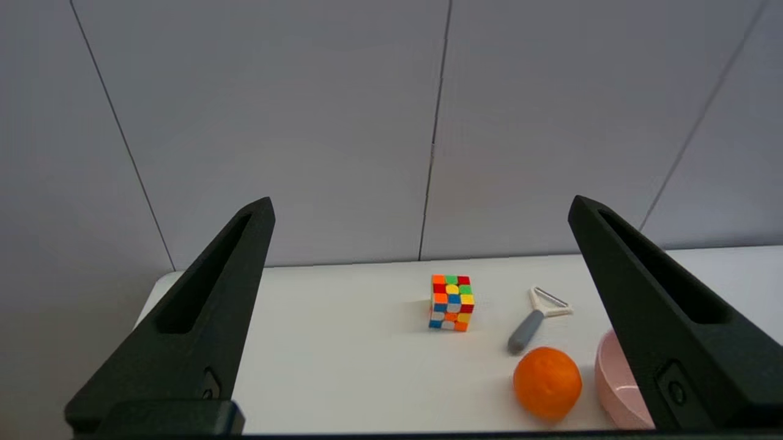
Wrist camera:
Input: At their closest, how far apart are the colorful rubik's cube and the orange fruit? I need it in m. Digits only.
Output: 0.10
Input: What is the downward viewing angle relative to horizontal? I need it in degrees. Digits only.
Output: 36
